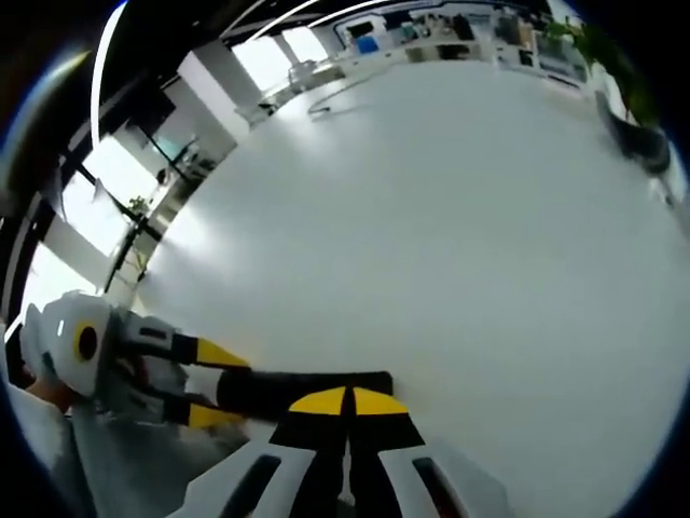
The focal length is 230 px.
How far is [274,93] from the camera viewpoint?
8.225 ft

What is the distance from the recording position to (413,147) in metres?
0.244

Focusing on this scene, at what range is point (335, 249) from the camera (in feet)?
0.678

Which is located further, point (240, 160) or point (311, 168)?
point (240, 160)

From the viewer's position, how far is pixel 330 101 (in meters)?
0.534

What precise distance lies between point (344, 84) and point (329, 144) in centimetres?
61.3

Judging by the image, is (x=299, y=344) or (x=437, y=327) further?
(x=299, y=344)

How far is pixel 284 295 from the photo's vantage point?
0.672 ft

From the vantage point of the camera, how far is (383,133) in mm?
292

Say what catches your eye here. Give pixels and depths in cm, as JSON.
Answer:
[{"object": "remote control", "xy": [291, 386], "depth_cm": 14.0}]

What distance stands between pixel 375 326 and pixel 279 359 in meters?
0.083

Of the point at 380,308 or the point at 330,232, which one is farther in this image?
the point at 330,232

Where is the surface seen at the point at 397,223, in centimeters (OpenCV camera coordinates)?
(4.4, -4.9, 19.3)

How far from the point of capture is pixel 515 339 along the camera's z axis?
0.363ft

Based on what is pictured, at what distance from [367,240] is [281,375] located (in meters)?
0.131

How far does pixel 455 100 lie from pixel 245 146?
0.690 metres

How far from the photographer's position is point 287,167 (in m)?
0.354

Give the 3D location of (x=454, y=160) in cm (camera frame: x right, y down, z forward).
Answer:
(11.8, -13.2, 20.6)
